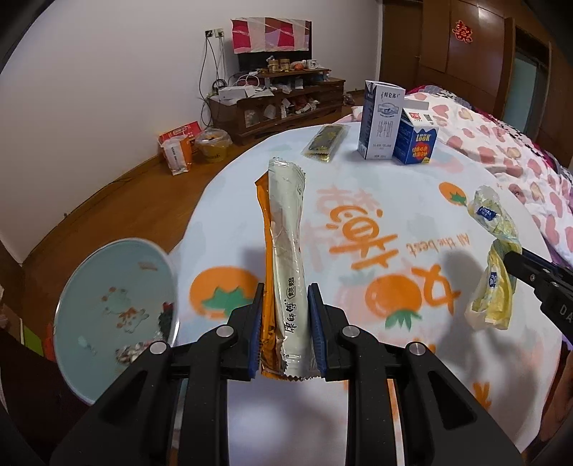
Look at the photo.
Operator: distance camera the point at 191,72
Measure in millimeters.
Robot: Around 1358 millimeters.
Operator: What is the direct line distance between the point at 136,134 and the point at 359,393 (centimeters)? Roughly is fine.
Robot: Around 202 centimeters.
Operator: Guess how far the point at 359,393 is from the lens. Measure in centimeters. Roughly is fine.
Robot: Around 5 centimeters.
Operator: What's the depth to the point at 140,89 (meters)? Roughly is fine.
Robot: Around 1.16 meters.
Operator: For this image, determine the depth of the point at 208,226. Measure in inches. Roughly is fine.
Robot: Around 9 inches.
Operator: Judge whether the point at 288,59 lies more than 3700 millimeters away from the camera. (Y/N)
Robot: N.
